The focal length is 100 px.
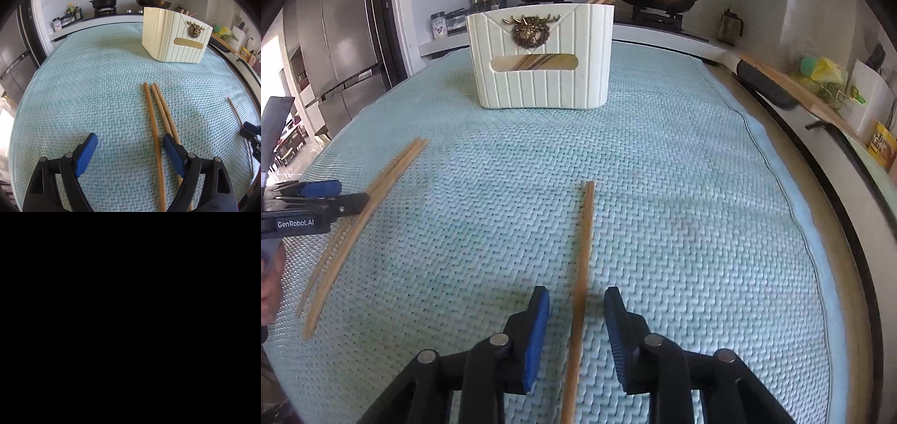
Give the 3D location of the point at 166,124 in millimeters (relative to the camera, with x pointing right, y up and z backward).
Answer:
(48, -22, -124)

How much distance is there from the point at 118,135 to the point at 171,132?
2.66 inches

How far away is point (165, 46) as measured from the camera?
0.174 m

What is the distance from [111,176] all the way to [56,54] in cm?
42.0

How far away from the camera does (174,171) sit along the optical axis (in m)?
0.094

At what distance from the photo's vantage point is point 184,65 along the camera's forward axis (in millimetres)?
212

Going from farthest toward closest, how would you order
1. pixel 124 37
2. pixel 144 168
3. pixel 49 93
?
pixel 124 37
pixel 49 93
pixel 144 168

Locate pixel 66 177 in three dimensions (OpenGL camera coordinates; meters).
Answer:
(-0.043, -0.047, -0.046)

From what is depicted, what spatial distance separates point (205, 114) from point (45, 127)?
27.2 centimetres

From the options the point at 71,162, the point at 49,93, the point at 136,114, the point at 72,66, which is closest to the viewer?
the point at 71,162

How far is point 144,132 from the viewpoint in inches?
4.89

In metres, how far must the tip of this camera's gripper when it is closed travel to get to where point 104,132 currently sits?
0.032

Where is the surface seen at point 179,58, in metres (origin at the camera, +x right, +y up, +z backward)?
(0.120, 0.120, -0.200)

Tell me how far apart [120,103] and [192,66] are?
221 millimetres

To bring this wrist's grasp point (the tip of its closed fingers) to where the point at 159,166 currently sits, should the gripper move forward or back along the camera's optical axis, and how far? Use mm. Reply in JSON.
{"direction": "back", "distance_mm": 32}

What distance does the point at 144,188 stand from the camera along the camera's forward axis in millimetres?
85

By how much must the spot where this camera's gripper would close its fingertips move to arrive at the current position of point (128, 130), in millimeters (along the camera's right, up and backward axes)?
(-1, 7, 5)

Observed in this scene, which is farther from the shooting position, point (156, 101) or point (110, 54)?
point (110, 54)

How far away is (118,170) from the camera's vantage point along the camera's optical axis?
98 millimetres

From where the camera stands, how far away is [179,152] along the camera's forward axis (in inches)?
3.02

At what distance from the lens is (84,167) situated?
7.3cm

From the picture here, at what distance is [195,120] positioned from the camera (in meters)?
0.129

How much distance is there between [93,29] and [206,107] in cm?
62.1

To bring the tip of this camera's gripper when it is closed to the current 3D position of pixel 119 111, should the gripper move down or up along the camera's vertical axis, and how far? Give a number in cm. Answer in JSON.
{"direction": "up", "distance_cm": 3.0}

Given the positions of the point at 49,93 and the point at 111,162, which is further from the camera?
the point at 49,93

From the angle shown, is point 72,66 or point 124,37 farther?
point 124,37

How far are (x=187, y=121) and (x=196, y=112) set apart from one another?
0.030 m
